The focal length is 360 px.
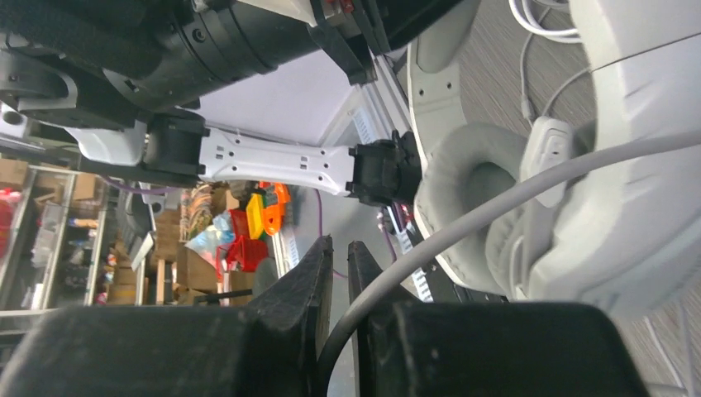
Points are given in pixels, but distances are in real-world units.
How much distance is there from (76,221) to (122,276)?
2.418ft

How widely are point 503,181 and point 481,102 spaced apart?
0.32m

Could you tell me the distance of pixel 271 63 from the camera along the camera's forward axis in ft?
0.61

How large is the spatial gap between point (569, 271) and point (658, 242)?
29 millimetres

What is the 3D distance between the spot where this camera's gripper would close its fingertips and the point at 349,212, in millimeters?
593

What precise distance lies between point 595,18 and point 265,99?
2.354ft

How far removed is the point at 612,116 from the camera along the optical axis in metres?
0.11

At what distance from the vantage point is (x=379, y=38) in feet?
0.57

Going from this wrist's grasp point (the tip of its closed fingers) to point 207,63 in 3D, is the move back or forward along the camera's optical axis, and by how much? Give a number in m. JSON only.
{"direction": "forward", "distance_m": 0.036}

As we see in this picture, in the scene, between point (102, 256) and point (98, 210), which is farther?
point (98, 210)

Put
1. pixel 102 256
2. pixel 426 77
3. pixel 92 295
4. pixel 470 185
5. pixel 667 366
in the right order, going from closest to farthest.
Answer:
pixel 470 185 → pixel 426 77 → pixel 667 366 → pixel 92 295 → pixel 102 256

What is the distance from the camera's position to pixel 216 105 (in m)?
0.73

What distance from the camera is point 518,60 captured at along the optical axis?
18.24 inches

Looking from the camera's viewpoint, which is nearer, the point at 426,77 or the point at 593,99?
the point at 426,77

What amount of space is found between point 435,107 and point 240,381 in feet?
0.81

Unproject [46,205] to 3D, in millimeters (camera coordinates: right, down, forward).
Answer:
(-2807, 25, 3316)

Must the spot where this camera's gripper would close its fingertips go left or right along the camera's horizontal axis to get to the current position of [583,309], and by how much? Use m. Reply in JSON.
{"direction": "right", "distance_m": 0.026}

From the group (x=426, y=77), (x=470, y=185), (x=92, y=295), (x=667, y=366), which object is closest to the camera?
(x=470, y=185)

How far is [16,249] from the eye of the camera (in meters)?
3.02

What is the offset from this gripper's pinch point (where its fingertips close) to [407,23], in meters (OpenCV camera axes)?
(0.033, -0.107, 0.028)

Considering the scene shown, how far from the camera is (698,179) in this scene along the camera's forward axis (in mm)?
113

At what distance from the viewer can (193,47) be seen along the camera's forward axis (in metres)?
0.18

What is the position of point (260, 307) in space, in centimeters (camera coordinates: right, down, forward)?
(-1.8, 2.3, 7.7)

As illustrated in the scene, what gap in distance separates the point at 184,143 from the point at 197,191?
344.4cm

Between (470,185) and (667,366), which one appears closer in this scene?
(470,185)

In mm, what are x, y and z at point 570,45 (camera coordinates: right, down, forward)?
(261, -183, 411)

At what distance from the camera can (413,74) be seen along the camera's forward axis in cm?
24.8
